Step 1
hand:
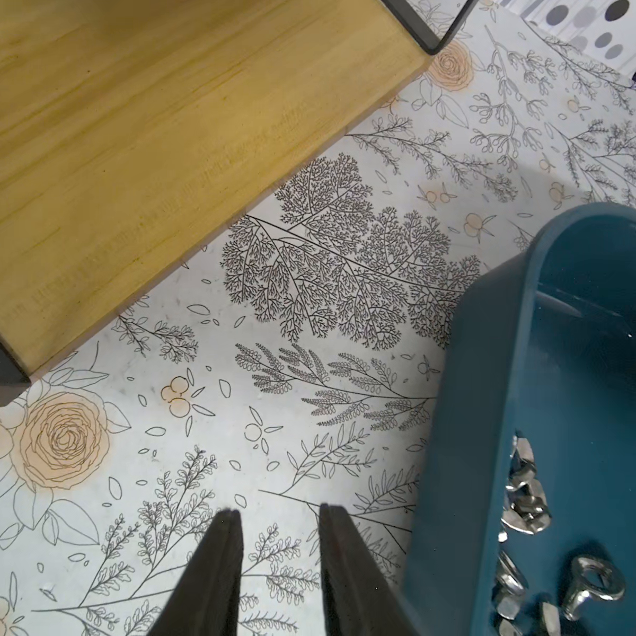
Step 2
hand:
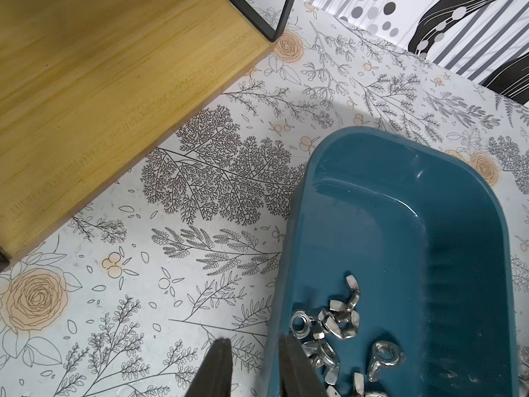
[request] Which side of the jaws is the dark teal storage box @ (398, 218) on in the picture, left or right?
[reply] right
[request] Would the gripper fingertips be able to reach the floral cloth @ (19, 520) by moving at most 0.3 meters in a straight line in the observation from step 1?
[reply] yes
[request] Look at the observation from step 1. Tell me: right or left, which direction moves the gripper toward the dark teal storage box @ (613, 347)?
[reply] right
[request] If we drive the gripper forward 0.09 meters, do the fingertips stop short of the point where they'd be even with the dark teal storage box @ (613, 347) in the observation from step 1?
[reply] yes
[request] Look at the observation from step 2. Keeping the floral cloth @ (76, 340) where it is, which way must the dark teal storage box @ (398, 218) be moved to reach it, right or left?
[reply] left
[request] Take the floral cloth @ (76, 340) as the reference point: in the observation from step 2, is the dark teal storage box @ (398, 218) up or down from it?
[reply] up
